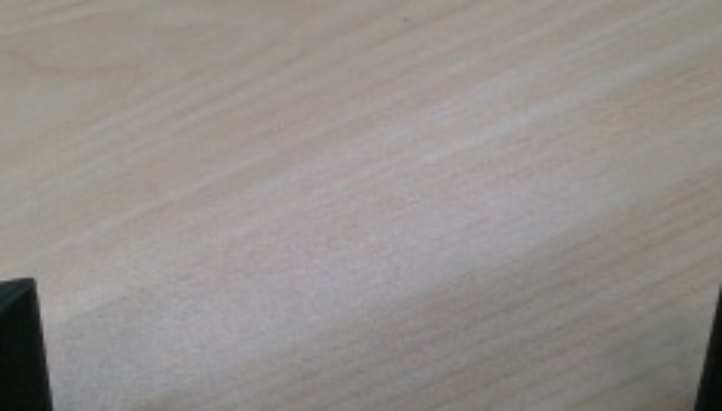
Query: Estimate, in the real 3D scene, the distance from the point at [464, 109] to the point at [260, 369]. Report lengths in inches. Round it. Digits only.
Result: 3
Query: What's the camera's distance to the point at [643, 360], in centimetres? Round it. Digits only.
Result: 14
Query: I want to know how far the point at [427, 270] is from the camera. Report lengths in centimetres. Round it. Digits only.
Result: 15
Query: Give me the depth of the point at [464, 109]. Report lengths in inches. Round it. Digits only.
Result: 7
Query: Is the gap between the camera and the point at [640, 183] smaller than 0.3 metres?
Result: yes
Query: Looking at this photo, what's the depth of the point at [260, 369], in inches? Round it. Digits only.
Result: 5
